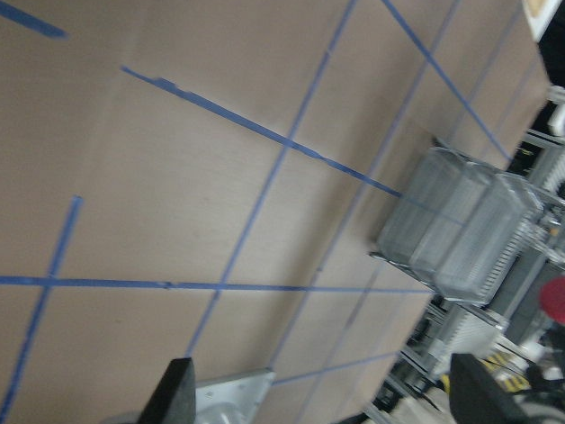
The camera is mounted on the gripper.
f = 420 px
Question: What's the distance from my viewpoint to the spot at (x=17, y=98)?
Answer: approx. 34.8cm

Question: depth of the spot at (x=149, y=81)
Answer: approx. 41.6cm

Question: Tell me how much more distant the spot at (x=452, y=66) is than the spot at (x=97, y=180).
Answer: approx. 35.2cm

Question: depth from camera for the spot at (x=123, y=87)
Answer: approx. 40.1cm

Question: what's the real distance the spot at (x=170, y=382) to the spot at (x=149, y=81)
Answer: approx. 35.4cm

Question: Distance of the spot at (x=170, y=382) from the lens?
Answer: approx. 12.7cm

Question: Tell me the distance from the viewpoint to the spot at (x=328, y=278).
Answer: approx. 85.9cm

Question: The spot at (x=328, y=278) and the spot at (x=97, y=180): distance?
Answer: approx. 54.4cm

